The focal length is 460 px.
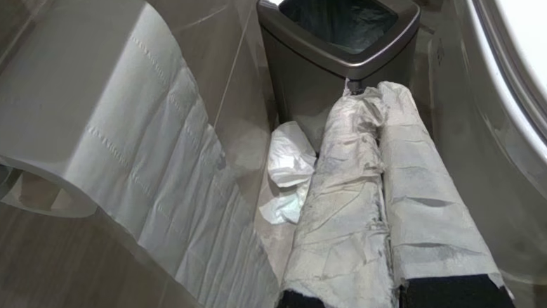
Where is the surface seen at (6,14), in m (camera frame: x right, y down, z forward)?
(-0.157, -0.083, 0.284)

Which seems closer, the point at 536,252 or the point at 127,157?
the point at 127,157

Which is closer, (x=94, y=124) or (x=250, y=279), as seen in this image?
(x=94, y=124)

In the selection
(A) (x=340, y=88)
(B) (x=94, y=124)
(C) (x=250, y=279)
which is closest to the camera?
(B) (x=94, y=124)

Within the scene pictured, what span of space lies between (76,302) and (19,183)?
194 millimetres

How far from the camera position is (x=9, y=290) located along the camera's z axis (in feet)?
1.022

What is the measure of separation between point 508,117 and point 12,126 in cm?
38.6

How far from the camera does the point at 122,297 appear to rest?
1.443 ft

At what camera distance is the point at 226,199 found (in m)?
0.384

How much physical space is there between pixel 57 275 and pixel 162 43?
0.198 metres

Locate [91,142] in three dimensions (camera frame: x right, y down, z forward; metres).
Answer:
(-0.081, -0.006, 0.217)

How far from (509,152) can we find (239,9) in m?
0.435

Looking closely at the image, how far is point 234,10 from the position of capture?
654 mm

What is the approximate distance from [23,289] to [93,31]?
0.187 meters

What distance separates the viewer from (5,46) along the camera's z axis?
288 mm

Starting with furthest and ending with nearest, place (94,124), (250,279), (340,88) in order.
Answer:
(340,88) → (250,279) → (94,124)

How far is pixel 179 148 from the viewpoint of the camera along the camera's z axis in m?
0.294

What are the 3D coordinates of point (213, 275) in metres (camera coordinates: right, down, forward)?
(-0.046, 0.095, 0.373)

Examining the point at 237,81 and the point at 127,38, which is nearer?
the point at 127,38

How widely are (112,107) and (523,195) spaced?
38.5cm

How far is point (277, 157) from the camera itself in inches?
33.80

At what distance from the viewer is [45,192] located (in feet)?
0.765

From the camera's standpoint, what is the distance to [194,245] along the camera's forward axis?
0.332 metres
